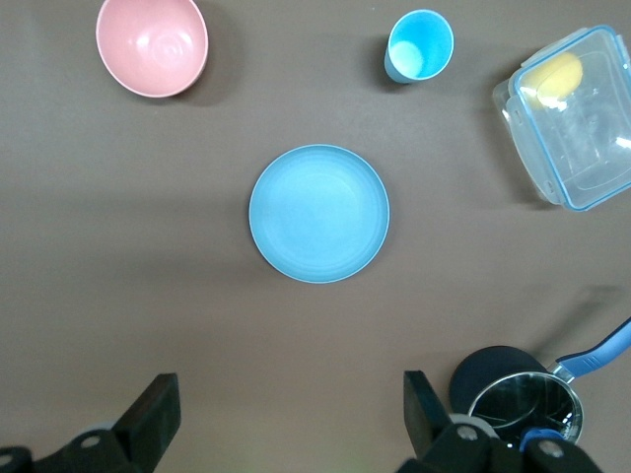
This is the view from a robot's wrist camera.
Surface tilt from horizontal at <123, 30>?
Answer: 42 deg
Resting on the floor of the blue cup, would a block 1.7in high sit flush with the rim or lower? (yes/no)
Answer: yes
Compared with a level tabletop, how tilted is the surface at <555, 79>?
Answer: 15 deg
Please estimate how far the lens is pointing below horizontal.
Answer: 78 deg
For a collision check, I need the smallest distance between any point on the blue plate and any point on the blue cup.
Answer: 4.2in
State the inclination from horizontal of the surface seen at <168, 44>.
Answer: 5 deg
